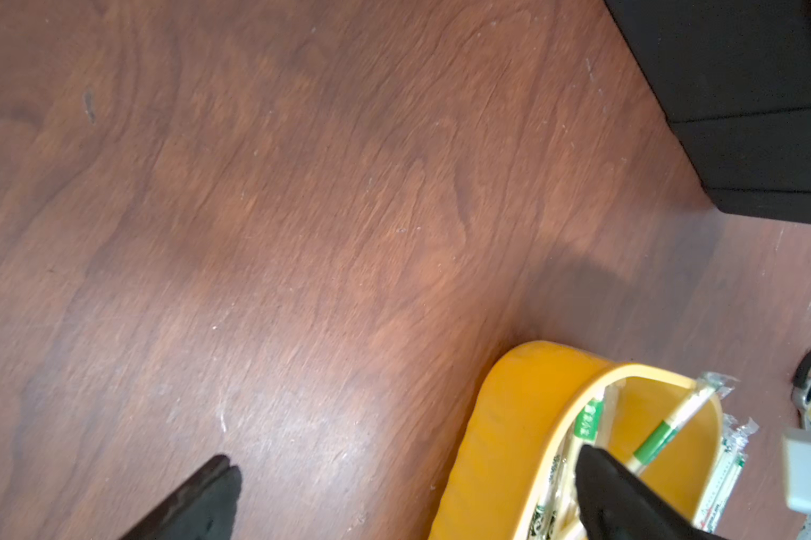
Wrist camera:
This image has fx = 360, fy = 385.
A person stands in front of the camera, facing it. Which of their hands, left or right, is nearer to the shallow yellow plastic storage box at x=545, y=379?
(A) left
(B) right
A
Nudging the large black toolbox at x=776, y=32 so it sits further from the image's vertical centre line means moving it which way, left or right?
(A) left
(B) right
B
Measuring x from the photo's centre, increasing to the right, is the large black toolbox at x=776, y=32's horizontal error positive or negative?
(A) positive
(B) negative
A
